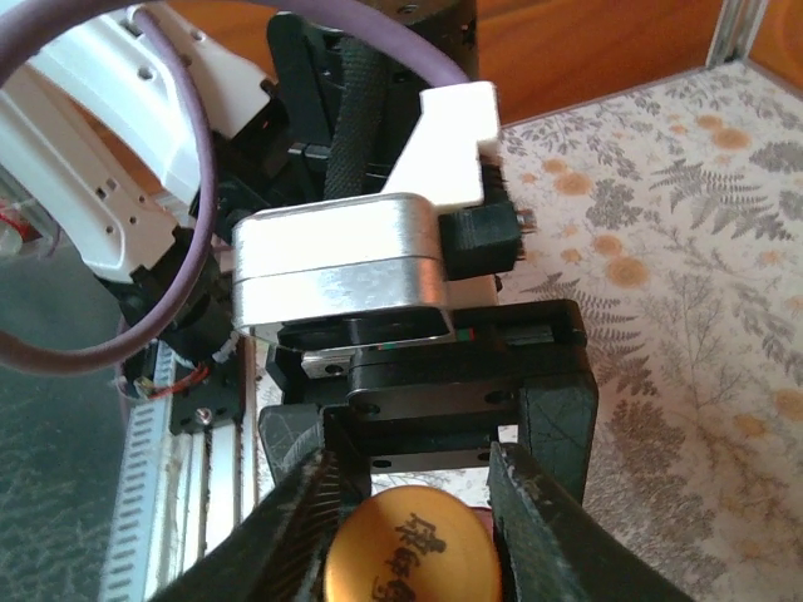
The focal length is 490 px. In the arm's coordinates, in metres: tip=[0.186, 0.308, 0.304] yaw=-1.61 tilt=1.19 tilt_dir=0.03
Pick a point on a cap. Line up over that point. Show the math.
Cap: pixel (408, 558)
Spot straight below the gripper: below the image
Offset right in the image ≈ 0.001 m
Offset up in the image ≈ -0.018 m (as if seen from straight overhead; perspective puts the point's pixel above the landing spot)
Image right, in the arm's axes = (cos(yaw), sin(yaw)) = (cos(-1.61), sin(-1.61)) = (-0.039, -0.999)
Image up, in the arm's axes = (-sin(yaw), cos(yaw)) = (0.999, -0.039)
Move = offset right × image right + offset up × image up = 0.001 × (-0.039, -0.999) + (-0.018) × (0.999, -0.039) = (-0.018, 0.000) m
Target = tip + move = (0.186, 0.308) + (-0.018, 0.000) = (0.168, 0.308) m
Distance to move = √((-0.018)² + 0.000²) = 0.018 m
Lined up before the move (within 0.02 m)? 0.018 < 0.02, so yes
